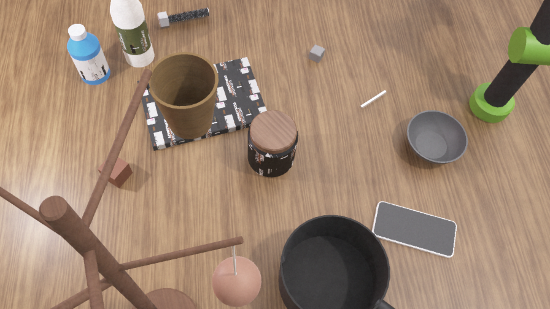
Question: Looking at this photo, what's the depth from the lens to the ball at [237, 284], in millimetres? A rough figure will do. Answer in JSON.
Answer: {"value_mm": 534}

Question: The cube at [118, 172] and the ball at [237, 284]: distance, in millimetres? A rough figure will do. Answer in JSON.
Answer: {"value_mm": 424}

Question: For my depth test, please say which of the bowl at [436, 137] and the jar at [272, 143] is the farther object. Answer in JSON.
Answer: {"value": "bowl"}

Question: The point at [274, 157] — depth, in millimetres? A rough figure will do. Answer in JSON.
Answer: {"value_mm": 844}

